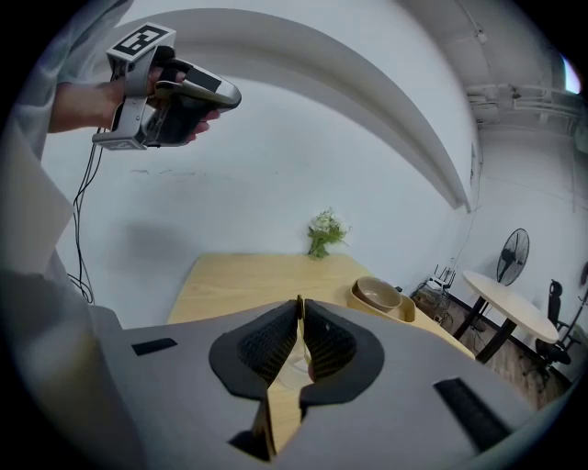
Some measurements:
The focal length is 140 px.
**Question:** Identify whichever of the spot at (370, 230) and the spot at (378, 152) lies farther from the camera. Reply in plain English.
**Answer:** Given the spot at (370, 230) and the spot at (378, 152), the farther one from the lens is the spot at (370, 230).

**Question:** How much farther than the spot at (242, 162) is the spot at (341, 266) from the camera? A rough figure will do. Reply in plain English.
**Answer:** How much farther the spot at (341, 266) is than the spot at (242, 162) from the camera: 16 centimeters.

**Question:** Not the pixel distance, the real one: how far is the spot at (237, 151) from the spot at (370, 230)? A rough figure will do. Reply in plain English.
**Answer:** The vector from the spot at (237, 151) to the spot at (370, 230) has a length of 69 centimeters.

